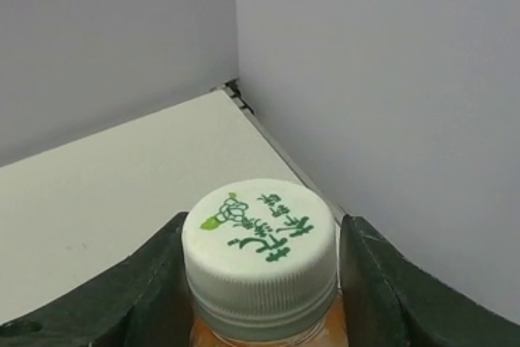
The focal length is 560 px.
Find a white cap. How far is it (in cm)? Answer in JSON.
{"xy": [260, 250], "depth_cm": 10.5}
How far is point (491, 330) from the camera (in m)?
0.072
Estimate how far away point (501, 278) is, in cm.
49.5
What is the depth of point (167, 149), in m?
0.705
